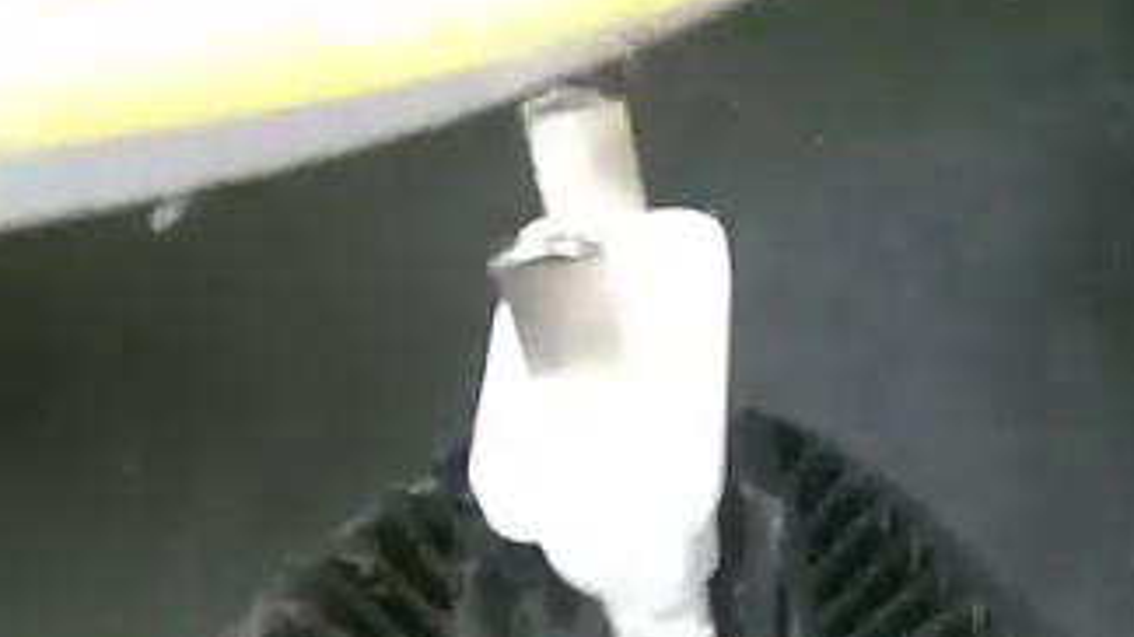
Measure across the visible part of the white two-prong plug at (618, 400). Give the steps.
Real span ≈ 1.8 cm
Opposite edges: (482, 397), (727, 403)
Span in the image = √((727 − 482)² + (403 − 397)²) = 245 px
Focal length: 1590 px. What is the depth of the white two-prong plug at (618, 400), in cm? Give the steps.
Depth = focal length × real span / span in the image = 1590 × 1.8 / 245 = 11.7 cm
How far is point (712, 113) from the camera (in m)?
0.192
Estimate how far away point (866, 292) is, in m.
0.201
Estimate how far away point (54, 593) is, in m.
0.218
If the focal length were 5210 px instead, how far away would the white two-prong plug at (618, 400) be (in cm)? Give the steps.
Depth = focal length × real span / span in the image = 5210 × 1.8 / 245 = 38.3 cm
